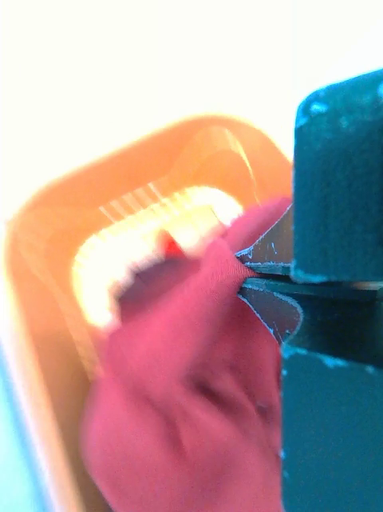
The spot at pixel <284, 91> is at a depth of 49.4 cm.
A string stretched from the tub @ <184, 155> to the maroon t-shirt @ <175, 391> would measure 26.0 cm.
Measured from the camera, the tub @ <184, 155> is 35.6 cm away.
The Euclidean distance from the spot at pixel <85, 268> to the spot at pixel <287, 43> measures 50.0 cm.
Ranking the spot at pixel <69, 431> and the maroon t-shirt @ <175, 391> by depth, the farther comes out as the spot at pixel <69, 431>.
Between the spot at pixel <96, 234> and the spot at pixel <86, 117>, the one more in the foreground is the spot at pixel <96, 234>.
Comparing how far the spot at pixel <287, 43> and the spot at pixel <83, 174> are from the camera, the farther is the spot at pixel <287, 43>.
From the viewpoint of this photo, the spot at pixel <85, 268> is 38.4 cm away.
